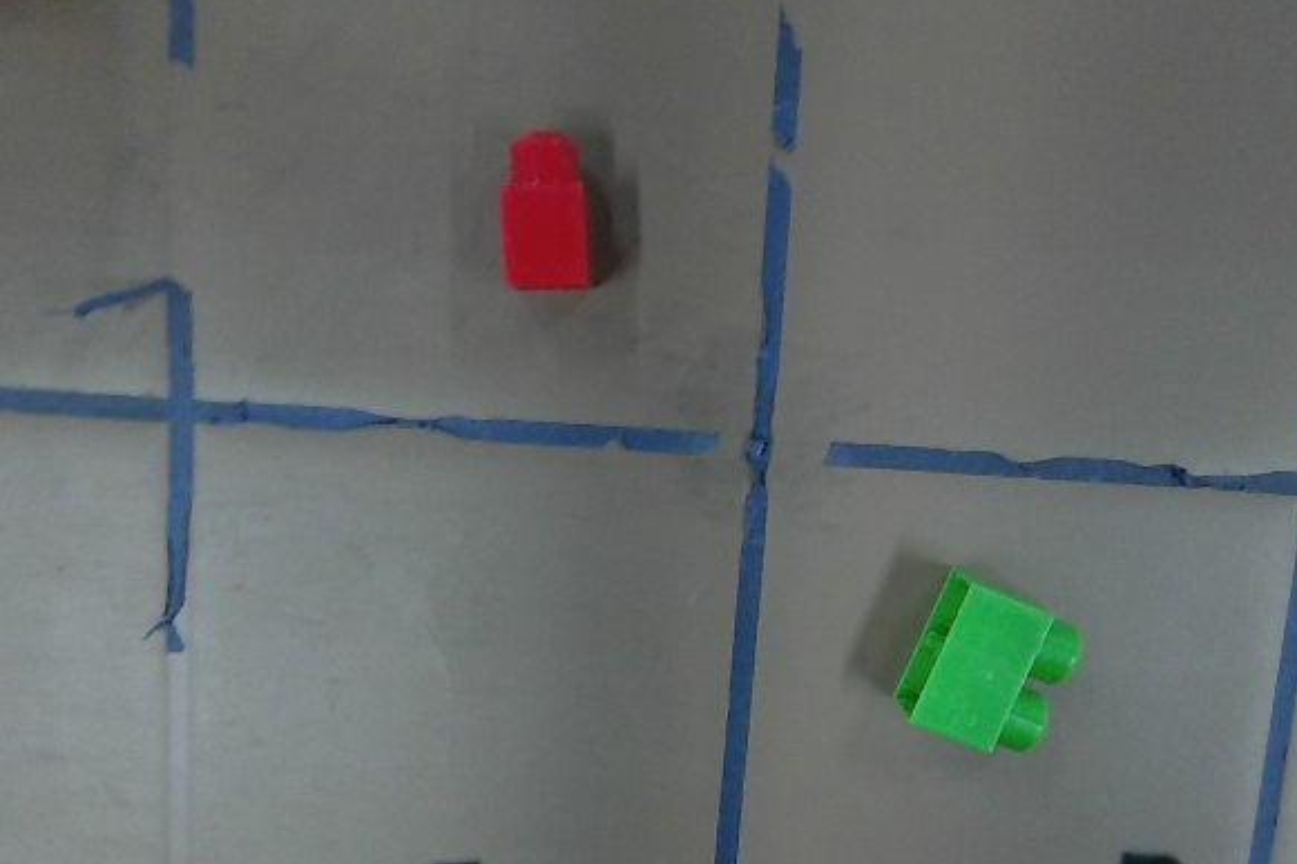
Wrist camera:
- 30 millimetres of clearance, enough for the green block seen at (x=990, y=641)? (Y/N)
- N
- what length is the red block seen at (x=543, y=197)
(Unit: millimetres) Roughly is fine. Spell it out.
- sixty millimetres
- Test: the red block seen at (x=543, y=197) width greater than 50 millimetres? (Y/N)
- N
- Please tell me the depth of the green block seen at (x=990, y=641) as seen from the camera. (Unit: millimetres) Roughly is fine. Spell it out.
- four hundred seventeen millimetres
- What is the distance between the camera and the red block seen at (x=543, y=197) in millimetres? Roughly is fine. Spell it out.
- three hundred ninety millimetres
- Give the 3D distance separating the red block seen at (x=543, y=197) and the green block seen at (x=990, y=641). (Unit: millimetres) Roughly is fine. Spell it out.
- two hundred forty-six millimetres
